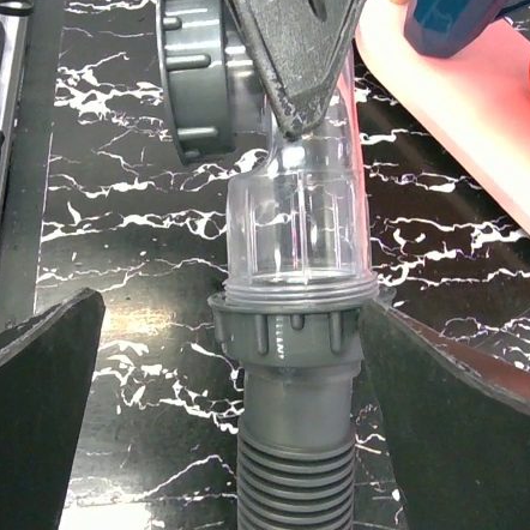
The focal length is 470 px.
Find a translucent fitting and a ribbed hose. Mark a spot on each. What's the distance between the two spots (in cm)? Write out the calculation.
Translucent fitting: at (299, 215), depth ≈ 15.5 cm
Ribbed hose: at (290, 491), depth ≈ 16.2 cm
Difference in the image plane ≈ 9.5 cm
Depth difference = 16.2 - 15.5 = 0.7 cm
Total distance = √(difference in the image plane² + depth difference²) = √(9.5² + 0.7²) = 9.5 cm
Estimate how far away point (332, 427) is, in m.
0.16
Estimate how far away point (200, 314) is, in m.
0.36
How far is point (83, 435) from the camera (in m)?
0.32
